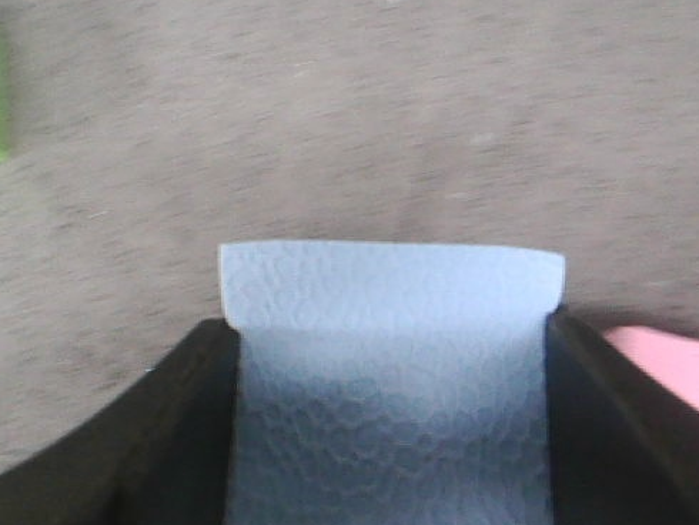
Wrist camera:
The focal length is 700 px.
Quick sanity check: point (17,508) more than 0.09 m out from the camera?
nope
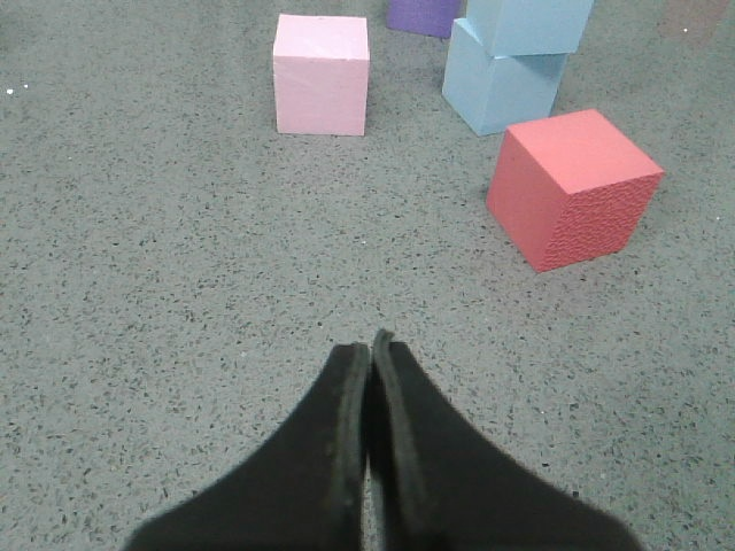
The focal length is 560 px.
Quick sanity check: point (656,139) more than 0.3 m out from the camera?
yep
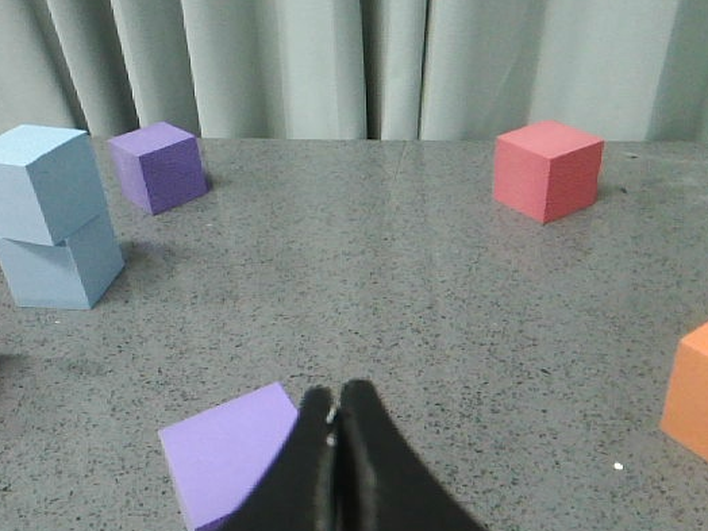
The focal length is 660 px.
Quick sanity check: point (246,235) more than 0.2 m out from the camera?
yep
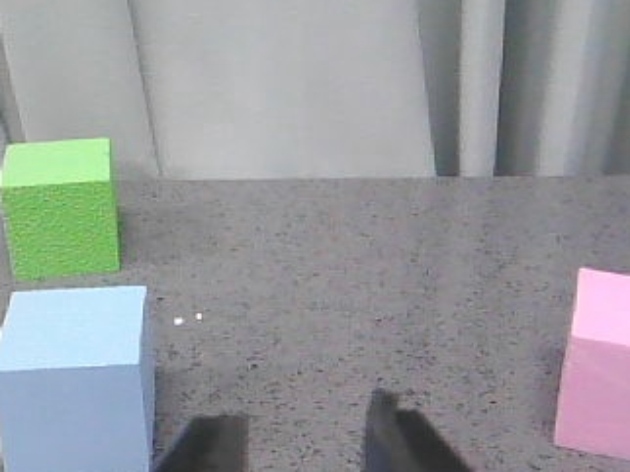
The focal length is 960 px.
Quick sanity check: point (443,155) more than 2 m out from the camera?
nope
